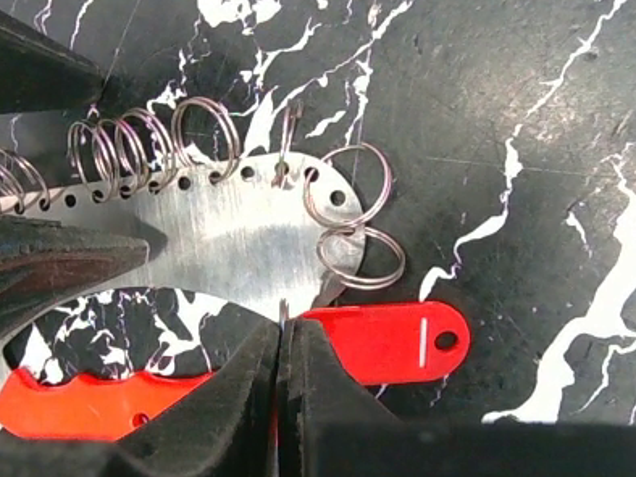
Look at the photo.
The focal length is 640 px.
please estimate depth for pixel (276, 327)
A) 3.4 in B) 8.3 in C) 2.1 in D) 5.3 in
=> D) 5.3 in
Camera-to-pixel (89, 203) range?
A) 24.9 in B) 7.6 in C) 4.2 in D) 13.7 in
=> B) 7.6 in
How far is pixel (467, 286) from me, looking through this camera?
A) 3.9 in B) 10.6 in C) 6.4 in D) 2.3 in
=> C) 6.4 in
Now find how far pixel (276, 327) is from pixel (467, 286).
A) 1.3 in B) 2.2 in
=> B) 2.2 in
